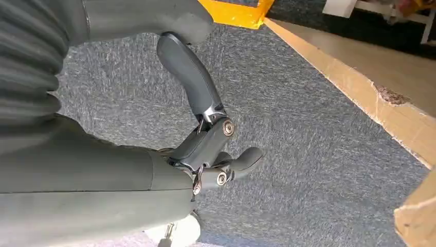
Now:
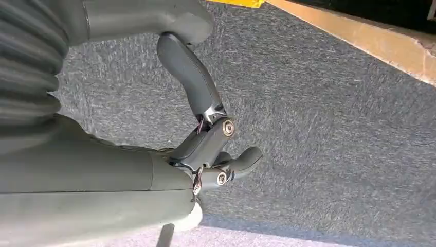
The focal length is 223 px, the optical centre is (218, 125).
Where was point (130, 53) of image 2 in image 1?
[133, 70]
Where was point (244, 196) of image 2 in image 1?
[243, 213]
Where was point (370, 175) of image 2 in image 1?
[372, 195]
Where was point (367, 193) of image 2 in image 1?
[369, 214]
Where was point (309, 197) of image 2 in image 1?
[309, 216]
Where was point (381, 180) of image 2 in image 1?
[383, 201]
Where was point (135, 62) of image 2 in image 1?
[138, 78]
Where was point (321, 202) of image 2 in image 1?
[321, 222]
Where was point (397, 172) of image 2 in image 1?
[400, 193]
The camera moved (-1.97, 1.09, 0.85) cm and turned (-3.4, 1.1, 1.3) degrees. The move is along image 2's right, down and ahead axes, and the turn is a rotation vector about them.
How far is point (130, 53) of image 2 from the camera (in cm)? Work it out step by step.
In image 1: (133, 70)
Lens distortion: small
Corrected for the turn = (133, 70) rotated by (3.4, -1.1, -1.3) degrees = (125, 57)
Disparity in x = 125 - 130 = -5 px, too small to triangulate
Depth by eye: about 78.8 cm
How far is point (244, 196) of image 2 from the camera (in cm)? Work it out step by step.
In image 1: (243, 213)
Lens distortion: small
Corrected for the turn = (243, 213) rotated by (3.4, -1.1, -1.3) degrees = (240, 197)
Disparity in x = 240 - 244 = -4 px, too small to triangulate
Depth by eye: about 114.7 cm
